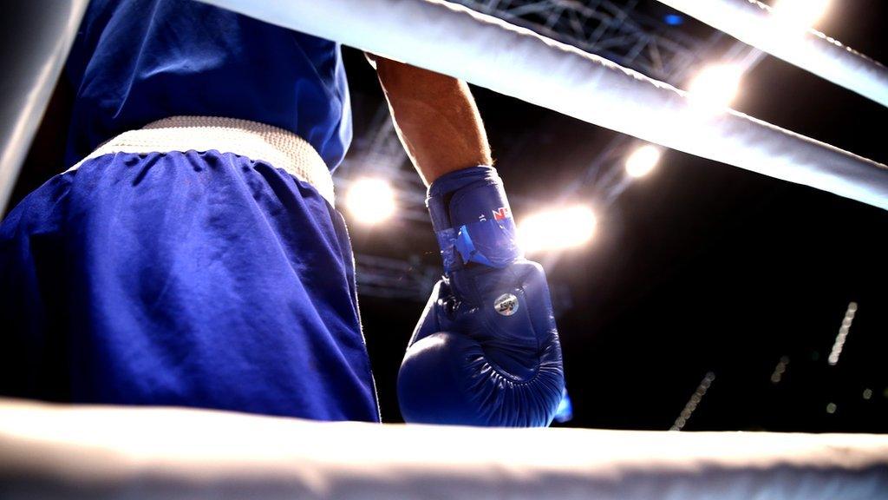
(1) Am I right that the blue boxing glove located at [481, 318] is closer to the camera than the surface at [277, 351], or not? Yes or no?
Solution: no
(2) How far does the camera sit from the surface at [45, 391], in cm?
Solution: roughly 49.0 cm
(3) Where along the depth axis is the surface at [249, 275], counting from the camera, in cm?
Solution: roughly 52.3 cm
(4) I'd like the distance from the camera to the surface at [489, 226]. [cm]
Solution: roughly 73.4 cm
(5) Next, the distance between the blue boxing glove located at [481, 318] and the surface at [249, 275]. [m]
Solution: roughly 0.276 m
